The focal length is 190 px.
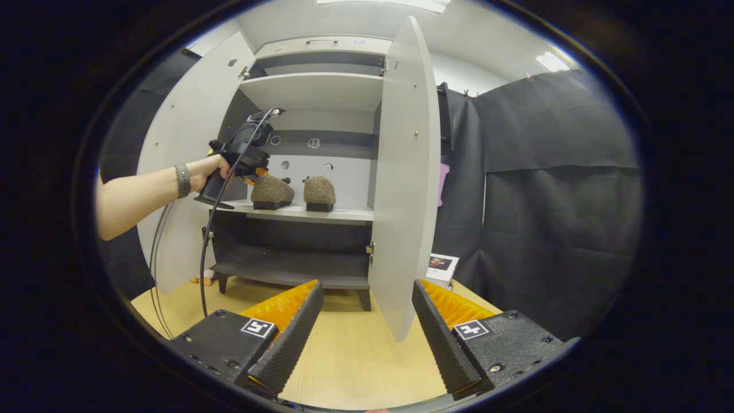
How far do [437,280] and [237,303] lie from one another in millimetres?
619

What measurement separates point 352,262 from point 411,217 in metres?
0.384

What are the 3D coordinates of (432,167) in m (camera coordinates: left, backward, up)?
(-0.067, -0.178, 0.051)

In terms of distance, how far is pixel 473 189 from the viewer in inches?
38.05

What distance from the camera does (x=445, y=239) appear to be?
101.0 cm

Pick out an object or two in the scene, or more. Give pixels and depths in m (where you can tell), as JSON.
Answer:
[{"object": "small box", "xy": [442, 267], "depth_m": 0.620}, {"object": "wooden floor", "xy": [356, 355]}]

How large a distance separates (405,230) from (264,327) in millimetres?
196

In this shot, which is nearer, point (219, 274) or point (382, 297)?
point (382, 297)

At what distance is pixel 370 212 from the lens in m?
0.440

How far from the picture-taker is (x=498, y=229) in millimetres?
862

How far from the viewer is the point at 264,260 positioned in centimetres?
46.6

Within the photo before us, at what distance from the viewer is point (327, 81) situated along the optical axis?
16.44 inches

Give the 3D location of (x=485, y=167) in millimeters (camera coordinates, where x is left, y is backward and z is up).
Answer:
(-734, -936, 308)

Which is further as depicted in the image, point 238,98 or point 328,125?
point 328,125

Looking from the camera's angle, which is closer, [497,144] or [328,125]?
[328,125]

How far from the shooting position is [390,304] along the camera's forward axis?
0.253 m

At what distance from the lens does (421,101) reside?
0.187 meters

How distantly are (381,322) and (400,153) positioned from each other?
43.9 cm
